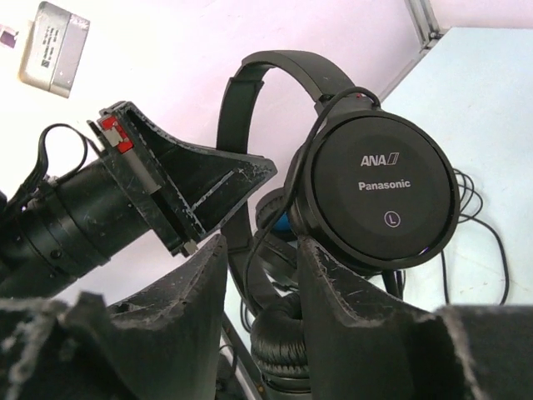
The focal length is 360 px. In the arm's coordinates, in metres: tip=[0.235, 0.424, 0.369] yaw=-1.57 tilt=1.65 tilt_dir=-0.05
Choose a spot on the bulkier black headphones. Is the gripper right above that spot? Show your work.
Bulkier black headphones: pixel (366, 197)
Where the gripper would land: below the picture
Error right in the picture ≈ 0.046 m
Error up in the picture ≈ 0.007 m
Picture right, in the arm's axes = (cos(yaw), sin(yaw)) = (cos(-1.57), sin(-1.57)) = (0.001, -1.000)
Picture up, in the arm's axes = (-sin(yaw), cos(yaw)) = (1.000, 0.001)
Move = error right * picture right + error up * picture up = 0.046 * (0.001, -1.000) + 0.007 * (1.000, 0.001) = (0.007, -0.046) m
New position = tip + move = (0.235, 0.424) + (0.007, -0.046) = (0.242, 0.378) m
Length of the move = sqrt(0.007^2 + (-0.046)^2) = 0.047 m
Lined up (within 0.02 m)? 0.047 >= 0.02, so no
